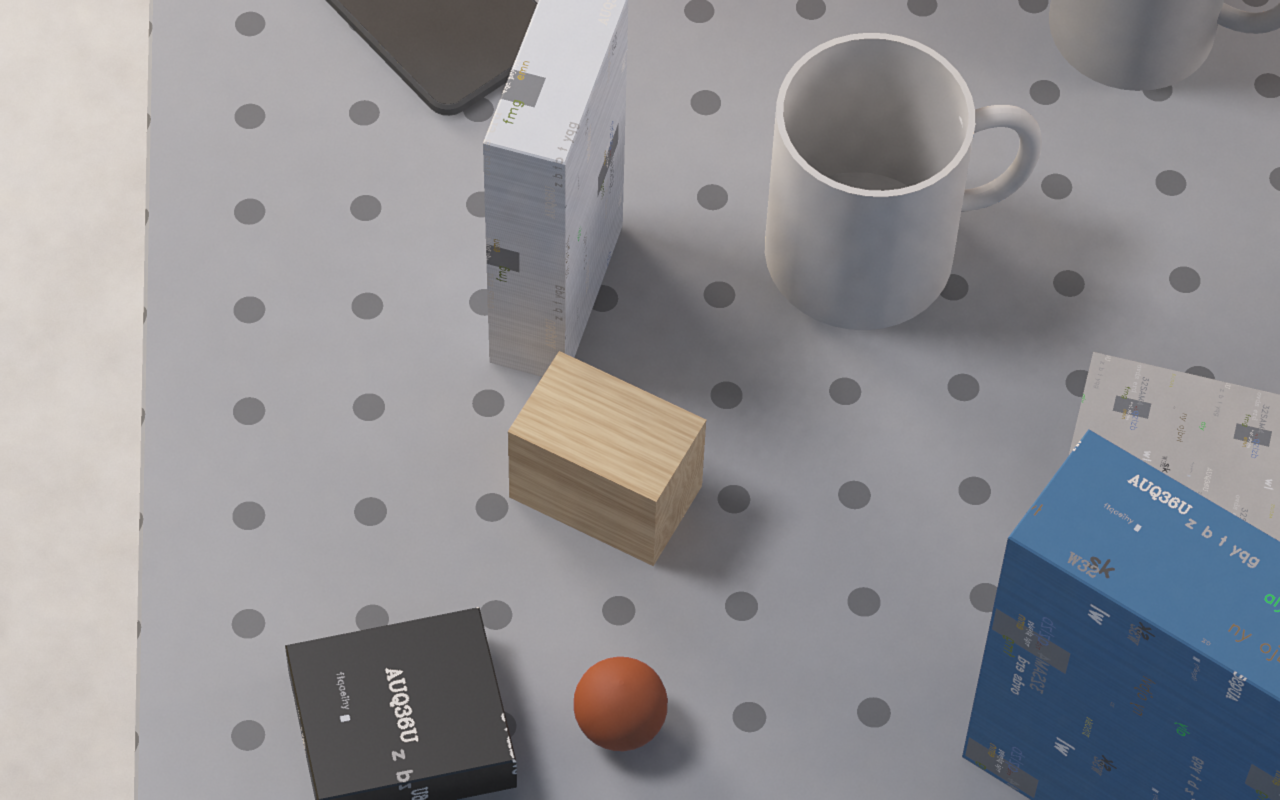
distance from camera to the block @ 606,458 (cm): 163
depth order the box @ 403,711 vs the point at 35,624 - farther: point at 35,624
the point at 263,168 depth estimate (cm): 177
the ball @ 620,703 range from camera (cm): 160
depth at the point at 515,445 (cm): 164
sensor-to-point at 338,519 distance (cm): 168
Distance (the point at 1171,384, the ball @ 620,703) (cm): 30
